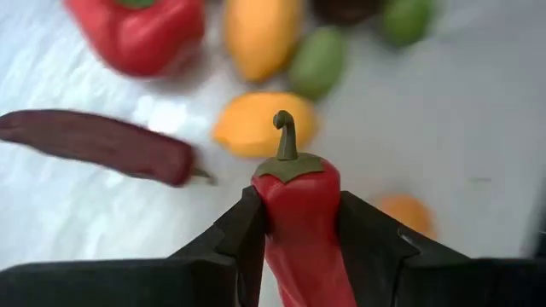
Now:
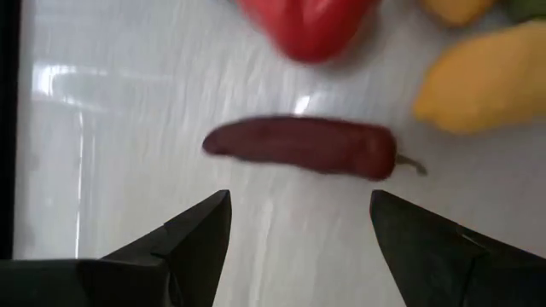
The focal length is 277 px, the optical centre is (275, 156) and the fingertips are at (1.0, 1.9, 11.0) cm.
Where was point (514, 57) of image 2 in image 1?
[272, 112]
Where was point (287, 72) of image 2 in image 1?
[116, 77]
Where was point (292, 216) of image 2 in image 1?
[93, 215]
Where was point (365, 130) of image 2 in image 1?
[170, 142]
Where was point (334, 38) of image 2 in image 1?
[148, 61]
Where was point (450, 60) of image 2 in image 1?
[240, 103]
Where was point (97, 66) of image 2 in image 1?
out of view
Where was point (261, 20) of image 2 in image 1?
[84, 28]
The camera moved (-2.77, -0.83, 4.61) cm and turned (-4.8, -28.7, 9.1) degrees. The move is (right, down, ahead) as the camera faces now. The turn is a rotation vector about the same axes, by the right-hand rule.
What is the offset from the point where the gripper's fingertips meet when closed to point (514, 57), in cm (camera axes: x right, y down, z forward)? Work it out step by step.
In image 1: (272, 112)
Lens distortion: small
With the camera's turn undone = (272, 112) rotated by (4.8, 28.7, -9.1) degrees = (413, 69)
Parallax in x = 413 - 514 = -101 px
Pixels from centre = 413 - 275 = 138 px
Depth = (focal length × move right - pixels from centre × move ahead) / parallax = (277 × (-2.77) - 138 × 4.61) / (-101) = (-767.29 - 636.18) / (-101) = -1403.47 / (-101) = 13.9 cm
Right of the camera = (x - centre x) × depth / focal length = (514 - 275) × 13.9 / 277 = 12.0 cm
Down from the camera = (y - centre y) × depth / focal length = (57 - 156) × 13.9 / 277 = -5.0 cm
Offset = (right, down, depth) - fingertips = (12.0, -5.0, 13.9) - (1.0, 1.9, 11.0) = (11.0, -6.9, 2.9) cm
Between the fingers? no
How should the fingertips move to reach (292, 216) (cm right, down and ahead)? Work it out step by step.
In image 1: (93, 215)
Lens distortion: small
With the camera's turn undone = (93, 215) rotated by (4.8, 28.7, -9.1) degrees = (261, 197)
Parallax in x = 261 - 292 = -31 px
Pixels from centre = 261 - 275 = -14 px
Depth = (focal length × move right - pixels from centre × move ahead) / parallax = (277 × (-2.77) - (-14) × 4.61) / (-31) = (-767.29 - (-64.54)) / (-31) = -702.75 / (-31) = 22.7 cm
Right of the camera = (x - centre x) × depth / focal length = (292 - 275) × 22.7 / 277 = 1.4 cm
Down from the camera = (y - centre y) × depth / focal length = (216 - 156) × 22.7 / 277 = 4.9 cm
Offset = (right, down, depth) - fingertips = (1.4, 4.9, 22.7) - (1.0, 1.9, 11.0) = (0.4, 3.0, 11.7) cm
Between the fingers? no
